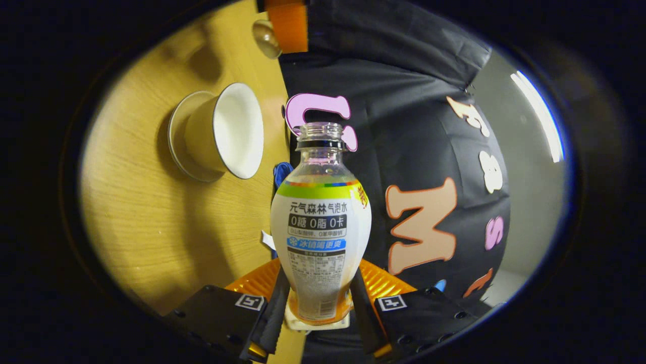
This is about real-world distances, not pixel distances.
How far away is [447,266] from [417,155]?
0.561 m

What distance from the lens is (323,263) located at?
0.075m

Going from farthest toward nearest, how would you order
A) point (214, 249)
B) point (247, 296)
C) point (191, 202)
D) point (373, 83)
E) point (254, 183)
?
1. point (373, 83)
2. point (254, 183)
3. point (214, 249)
4. point (191, 202)
5. point (247, 296)

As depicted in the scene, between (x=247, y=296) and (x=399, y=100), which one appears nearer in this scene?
(x=247, y=296)

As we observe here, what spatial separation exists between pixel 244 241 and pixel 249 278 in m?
0.171

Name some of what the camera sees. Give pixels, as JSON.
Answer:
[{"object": "water bottle", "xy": [321, 222]}, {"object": "teacup", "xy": [222, 132]}]

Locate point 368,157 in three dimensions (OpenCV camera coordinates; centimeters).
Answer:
(18.0, -13.0, 62.8)

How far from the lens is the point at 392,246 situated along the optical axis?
1.699 ft

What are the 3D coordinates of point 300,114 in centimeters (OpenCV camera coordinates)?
(-9.5, -33.5, 60.6)

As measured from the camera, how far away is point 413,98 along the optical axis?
0.652m

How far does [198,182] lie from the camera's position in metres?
0.144

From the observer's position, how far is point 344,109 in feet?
2.198

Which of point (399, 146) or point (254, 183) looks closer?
point (254, 183)

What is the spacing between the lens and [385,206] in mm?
558

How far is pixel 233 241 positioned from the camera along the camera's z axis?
20.1cm

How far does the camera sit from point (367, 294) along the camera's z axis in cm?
7.3

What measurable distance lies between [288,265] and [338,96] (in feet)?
2.646

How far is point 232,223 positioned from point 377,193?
49.9 centimetres
